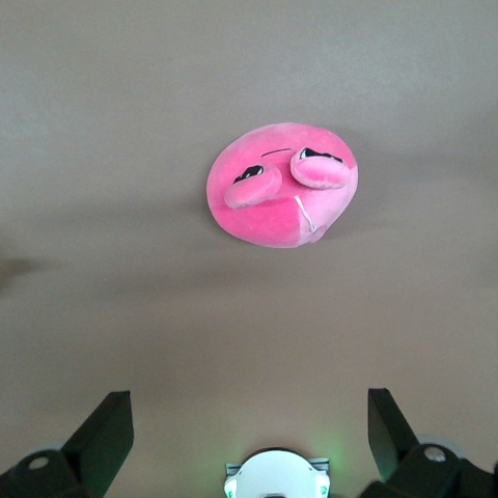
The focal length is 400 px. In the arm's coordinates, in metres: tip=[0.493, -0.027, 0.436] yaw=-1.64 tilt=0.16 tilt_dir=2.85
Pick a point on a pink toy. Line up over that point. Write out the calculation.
Pink toy: pixel (281, 182)
Spot straight below the gripper: (273, 230)
Offset right in the image ≈ 0.011 m
Offset up in the image ≈ 0.057 m
Image right, in the arm's axes = (cos(yaw), sin(yaw)) = (cos(-1.64), sin(-1.64)) = (-0.069, -0.998)
Image up, in the arm's axes = (-sin(yaw), cos(yaw)) = (0.998, -0.069)
Move = offset right * image right + offset up * image up = 0.011 * (-0.069, -0.998) + 0.057 * (0.998, -0.069) = (0.056, -0.015) m
Goal = tip + move = (0.493, -0.027) + (0.056, -0.015) = (0.549, -0.042) m
Distance to move = sqrt(0.056^2 + (-0.015)^2) = 0.058 m
Lined up already (within 0.02 m)? 0.058 >= 0.02, so no
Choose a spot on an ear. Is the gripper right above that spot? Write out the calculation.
Ear: pixel (316, 170)
Spot straight below the gripper: (273, 230)
Offset right in the image ≈ 0.045 m
Offset up in the image ≈ 0.071 m
Image right, in the arm's axes = (cos(yaw), sin(yaw)) = (cos(-1.64), sin(-1.64)) = (-0.069, -0.998)
Image up, in the arm's axes = (-sin(yaw), cos(yaw)) = (0.998, -0.069)
Move = offset right * image right + offset up * image up = 0.045 * (-0.069, -0.998) + 0.071 * (0.998, -0.069) = (0.068, -0.050) m
Goal = tip + move = (0.493, -0.027) + (0.068, -0.050) = (0.561, -0.077) m
Distance to move = sqrt(0.068^2 + (-0.050)^2) = 0.084 m
Lined up (within 0.02 m)? 0.084 >= 0.02, so no
